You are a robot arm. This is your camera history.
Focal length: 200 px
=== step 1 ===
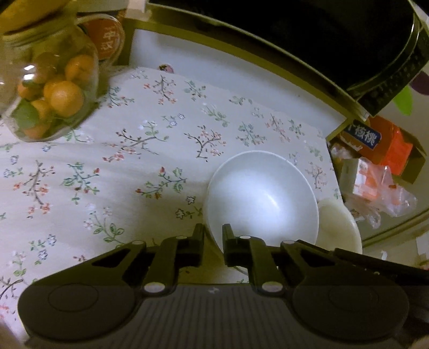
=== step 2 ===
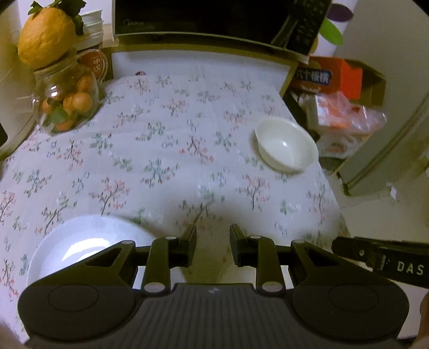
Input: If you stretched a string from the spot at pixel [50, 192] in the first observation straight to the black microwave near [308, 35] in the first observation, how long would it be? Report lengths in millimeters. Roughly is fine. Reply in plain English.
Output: Roughly 351 mm.
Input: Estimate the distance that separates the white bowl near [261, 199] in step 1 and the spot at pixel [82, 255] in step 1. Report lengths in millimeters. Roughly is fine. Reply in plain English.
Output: Around 183 mm, point to point.
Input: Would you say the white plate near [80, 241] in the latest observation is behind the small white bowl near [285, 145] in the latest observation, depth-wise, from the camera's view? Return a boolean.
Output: False
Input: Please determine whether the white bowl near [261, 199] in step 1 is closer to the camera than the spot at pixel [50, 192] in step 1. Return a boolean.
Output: False
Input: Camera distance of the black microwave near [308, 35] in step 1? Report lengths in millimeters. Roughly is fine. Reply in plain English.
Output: I'd say 188 mm.
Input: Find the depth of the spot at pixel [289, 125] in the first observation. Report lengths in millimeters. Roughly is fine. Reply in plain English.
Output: Maybe 344 mm.
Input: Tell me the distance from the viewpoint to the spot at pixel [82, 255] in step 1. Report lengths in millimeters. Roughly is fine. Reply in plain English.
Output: The spot at pixel [82, 255] in step 1 sits about 133 mm away.
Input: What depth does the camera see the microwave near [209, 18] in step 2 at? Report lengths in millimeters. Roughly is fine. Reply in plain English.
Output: Around 289 mm.
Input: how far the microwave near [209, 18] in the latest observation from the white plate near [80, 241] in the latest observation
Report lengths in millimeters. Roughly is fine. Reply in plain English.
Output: Around 417 mm, point to point.
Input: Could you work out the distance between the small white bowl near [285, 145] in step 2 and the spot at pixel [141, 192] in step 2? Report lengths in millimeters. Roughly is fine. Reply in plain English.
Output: I'd say 261 mm.
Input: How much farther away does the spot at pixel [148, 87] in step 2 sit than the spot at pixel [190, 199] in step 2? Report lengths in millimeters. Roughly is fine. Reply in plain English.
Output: Depth difference is 117 mm.
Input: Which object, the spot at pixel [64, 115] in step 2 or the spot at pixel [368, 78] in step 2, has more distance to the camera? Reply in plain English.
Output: I'd go with the spot at pixel [368, 78] in step 2.
